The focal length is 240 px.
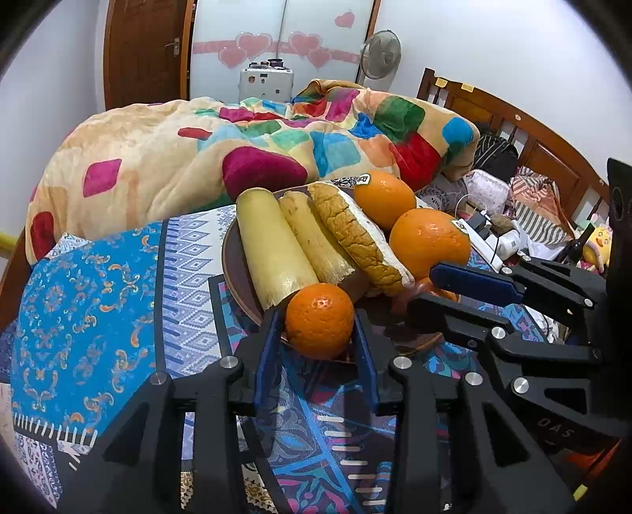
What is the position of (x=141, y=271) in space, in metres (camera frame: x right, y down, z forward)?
(-0.150, 0.015, 0.167)

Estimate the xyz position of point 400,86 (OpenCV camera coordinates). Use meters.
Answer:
(0.639, -1.285, 1.457)

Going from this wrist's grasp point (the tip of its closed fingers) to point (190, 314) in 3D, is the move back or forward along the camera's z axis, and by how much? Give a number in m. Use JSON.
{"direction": "forward", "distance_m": 0.019}

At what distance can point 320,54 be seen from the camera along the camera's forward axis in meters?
1.504

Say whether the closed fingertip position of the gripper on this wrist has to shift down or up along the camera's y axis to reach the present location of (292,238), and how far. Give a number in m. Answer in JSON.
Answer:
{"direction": "up", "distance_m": 0.045}

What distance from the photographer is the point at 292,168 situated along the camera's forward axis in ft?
1.335

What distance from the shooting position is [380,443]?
10.1 centimetres

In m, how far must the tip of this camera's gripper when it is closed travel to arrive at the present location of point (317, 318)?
0.031

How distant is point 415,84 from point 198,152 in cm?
166.2

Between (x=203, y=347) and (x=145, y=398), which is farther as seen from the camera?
(x=203, y=347)

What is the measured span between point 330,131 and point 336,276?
0.537 metres

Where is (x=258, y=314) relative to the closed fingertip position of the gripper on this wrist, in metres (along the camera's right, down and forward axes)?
(-0.033, -0.001, 0.004)

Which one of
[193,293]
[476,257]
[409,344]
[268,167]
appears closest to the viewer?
[409,344]

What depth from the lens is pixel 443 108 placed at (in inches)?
20.78

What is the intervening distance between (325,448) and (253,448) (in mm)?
38

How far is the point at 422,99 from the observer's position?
1291 mm

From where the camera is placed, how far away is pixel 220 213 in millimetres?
231

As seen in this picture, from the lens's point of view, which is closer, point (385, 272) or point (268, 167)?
point (385, 272)

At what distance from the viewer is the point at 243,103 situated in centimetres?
81.9

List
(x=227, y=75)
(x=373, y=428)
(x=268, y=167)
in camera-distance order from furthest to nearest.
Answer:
(x=227, y=75), (x=268, y=167), (x=373, y=428)

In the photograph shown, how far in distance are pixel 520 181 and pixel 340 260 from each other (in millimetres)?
1069

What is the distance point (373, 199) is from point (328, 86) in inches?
37.59

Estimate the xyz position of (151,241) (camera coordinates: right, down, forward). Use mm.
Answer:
(-159, -13, 193)

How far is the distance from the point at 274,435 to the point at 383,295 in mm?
122

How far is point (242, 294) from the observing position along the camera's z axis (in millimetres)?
143

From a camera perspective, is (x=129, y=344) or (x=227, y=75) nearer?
(x=129, y=344)

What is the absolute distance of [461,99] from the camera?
1.030 m
